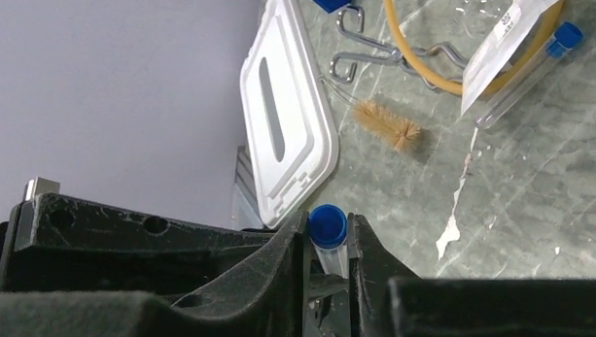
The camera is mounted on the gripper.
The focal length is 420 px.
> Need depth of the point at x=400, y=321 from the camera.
Approximately 0.034 meters
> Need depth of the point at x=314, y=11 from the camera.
Approximately 0.513 meters
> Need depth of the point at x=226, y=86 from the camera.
Approximately 0.741 meters
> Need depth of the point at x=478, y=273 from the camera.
Approximately 0.284 meters
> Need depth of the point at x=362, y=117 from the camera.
Approximately 0.382 meters
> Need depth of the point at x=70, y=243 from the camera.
Approximately 0.164 meters
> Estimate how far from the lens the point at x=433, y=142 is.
Approximately 0.324 meters
